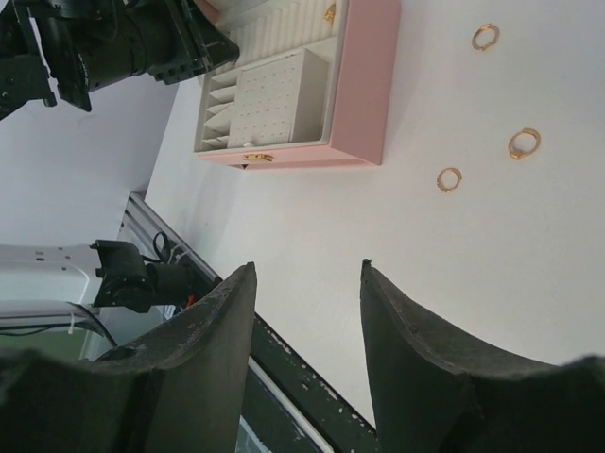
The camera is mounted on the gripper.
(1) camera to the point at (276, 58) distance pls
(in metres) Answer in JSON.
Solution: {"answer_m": 0.430}
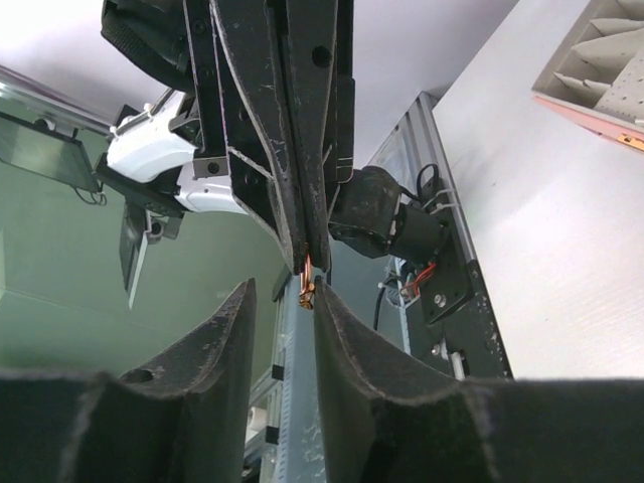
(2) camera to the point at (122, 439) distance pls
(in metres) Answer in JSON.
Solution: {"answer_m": 0.037}
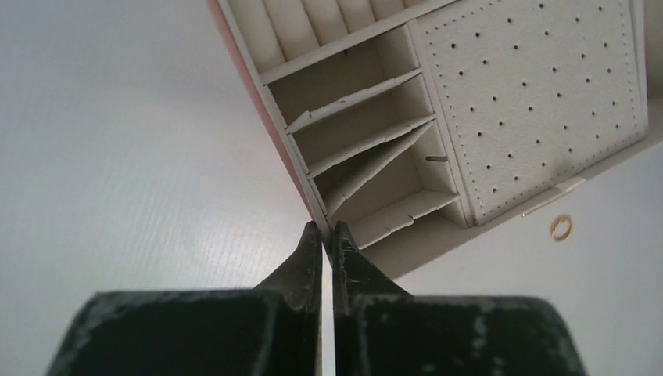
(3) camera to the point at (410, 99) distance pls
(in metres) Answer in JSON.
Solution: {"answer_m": 0.166}
